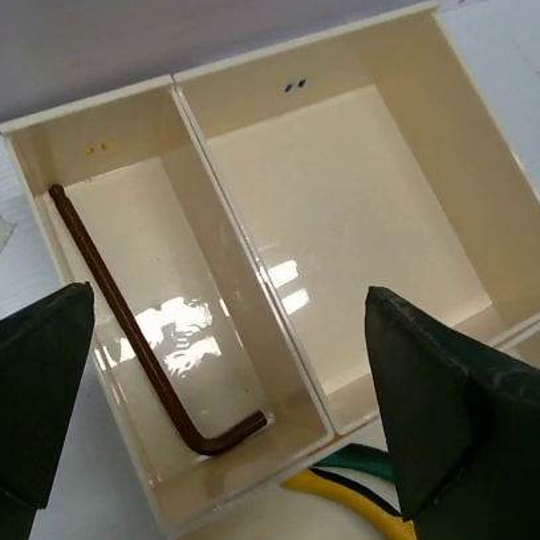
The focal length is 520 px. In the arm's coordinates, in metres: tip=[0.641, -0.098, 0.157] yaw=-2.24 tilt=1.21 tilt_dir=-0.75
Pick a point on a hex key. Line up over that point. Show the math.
Hex key: at (206, 446)
Going straight down, the gripper lands at: (182, 348)
Offset right in the image: about 0.014 m
Offset up in the image: about -0.047 m
Image right, in the arm's axes = (cos(yaw), sin(yaw)) = (cos(-2.24), sin(-2.24)) = (-0.620, -0.784)
Image up, in the arm's axes = (-sin(yaw), cos(yaw)) = (0.784, -0.620)
Move = offset right * image right + offset up * image up = 0.014 * (-0.620, -0.784) + (-0.047) * (0.784, -0.620) = (-0.046, 0.018) m
New position = tip + move = (0.641, -0.098) + (-0.046, 0.018) = (0.595, -0.080) m
Distance to move = sqrt((-0.046)^2 + 0.018^2) = 0.049 m
Lined up to begin with (within 0.02 m)? 0.049 >= 0.02, so no
